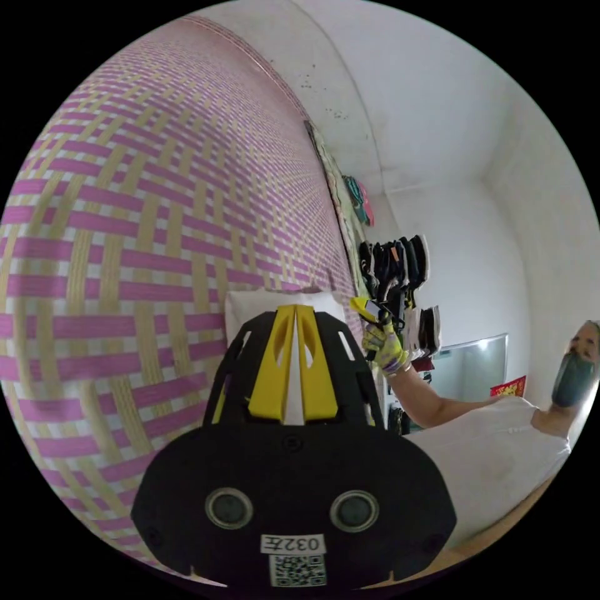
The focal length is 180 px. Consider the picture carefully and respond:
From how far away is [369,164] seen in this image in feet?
5.564

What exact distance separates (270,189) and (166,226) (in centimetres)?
28.8

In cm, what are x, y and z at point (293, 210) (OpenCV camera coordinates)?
(-2.2, -25.5, 43.8)

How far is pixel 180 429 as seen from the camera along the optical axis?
4.44 inches

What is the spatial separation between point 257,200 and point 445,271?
2640 mm

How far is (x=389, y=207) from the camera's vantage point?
2.245m

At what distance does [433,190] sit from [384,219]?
99.1cm

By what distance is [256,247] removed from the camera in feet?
0.893

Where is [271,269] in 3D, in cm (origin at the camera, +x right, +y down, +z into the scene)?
(-5.2, -6.2, 29.9)

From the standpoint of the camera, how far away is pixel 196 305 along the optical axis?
6.45 inches

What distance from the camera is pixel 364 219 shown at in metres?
2.126

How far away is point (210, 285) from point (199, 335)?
5.7 cm

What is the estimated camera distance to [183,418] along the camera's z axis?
0.394 ft

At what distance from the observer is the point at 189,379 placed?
0.456 ft

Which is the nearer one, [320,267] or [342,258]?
[320,267]

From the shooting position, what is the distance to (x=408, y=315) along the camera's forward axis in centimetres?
100.2

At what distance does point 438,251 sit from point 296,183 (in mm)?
2432

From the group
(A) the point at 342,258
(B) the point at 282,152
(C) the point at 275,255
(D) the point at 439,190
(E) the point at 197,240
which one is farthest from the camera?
(D) the point at 439,190

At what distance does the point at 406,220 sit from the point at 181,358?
9.494 ft

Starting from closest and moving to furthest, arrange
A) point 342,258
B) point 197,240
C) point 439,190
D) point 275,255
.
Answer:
point 197,240
point 275,255
point 342,258
point 439,190

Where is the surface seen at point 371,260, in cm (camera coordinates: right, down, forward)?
(44.7, -27.9, 105.5)

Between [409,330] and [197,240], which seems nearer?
[197,240]
